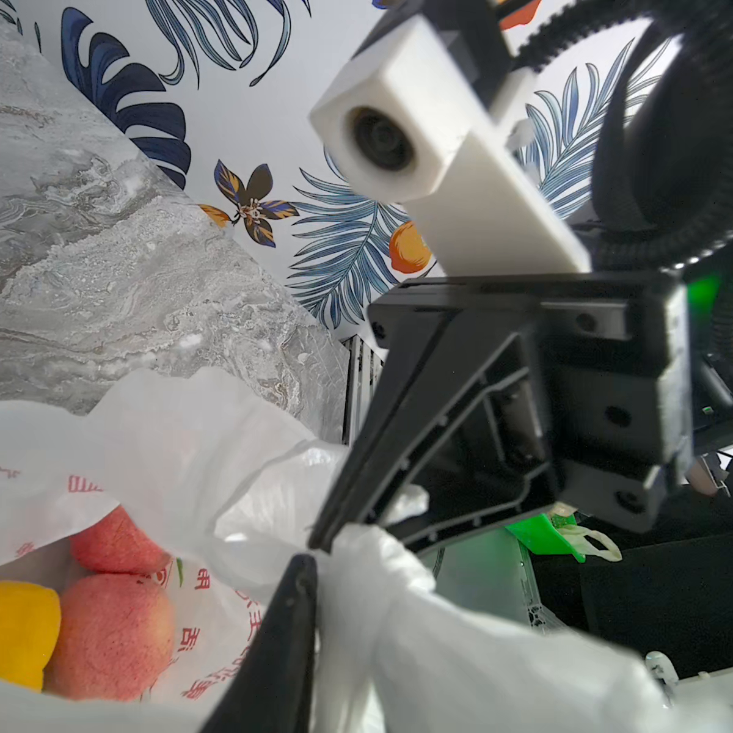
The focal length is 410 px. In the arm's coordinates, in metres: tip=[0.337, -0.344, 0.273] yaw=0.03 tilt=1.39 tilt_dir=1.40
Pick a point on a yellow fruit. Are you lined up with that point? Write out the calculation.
Yellow fruit: pixel (14, 630)
Spot straight below the gripper: (350, 578)
Gap right in the picture ≈ -0.009 m
Gap up in the picture ≈ 0.031 m (measured parallel to the ground, though from here the point appears below the landing spot)
Picture right, in the arm's axes = (cos(yaw), sin(yaw)) = (cos(0.03), sin(0.03)) = (1.000, 0.030)
Picture up, in the arm's axes = (-sin(yaw), cos(yaw)) = (-0.030, 1.000)
Move = gap right × picture right + gap up × picture up = -0.009 × (1.000, 0.030) + 0.031 × (-0.030, 1.000) = (-0.010, 0.031) m
Target = tip + move = (0.337, -0.344) + (-0.010, 0.031) = (0.327, -0.313) m
Distance to move = √((-0.010)² + 0.031²) = 0.033 m
Lined up (within 0.02 m)? 0.033 ≥ 0.02, so no
